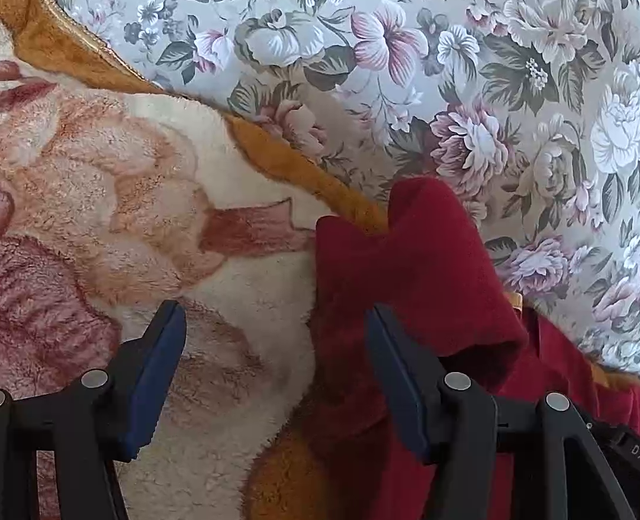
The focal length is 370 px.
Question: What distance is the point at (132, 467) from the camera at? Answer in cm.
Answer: 11.3

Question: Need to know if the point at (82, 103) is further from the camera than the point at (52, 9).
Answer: No

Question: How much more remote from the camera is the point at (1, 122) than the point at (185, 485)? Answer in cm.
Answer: 2.5

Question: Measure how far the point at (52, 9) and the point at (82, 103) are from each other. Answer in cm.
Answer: 16.6

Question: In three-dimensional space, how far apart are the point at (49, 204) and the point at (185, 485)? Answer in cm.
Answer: 14.9

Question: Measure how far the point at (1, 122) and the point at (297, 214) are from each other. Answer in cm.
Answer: 21.2

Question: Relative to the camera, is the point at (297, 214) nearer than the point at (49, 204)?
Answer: No

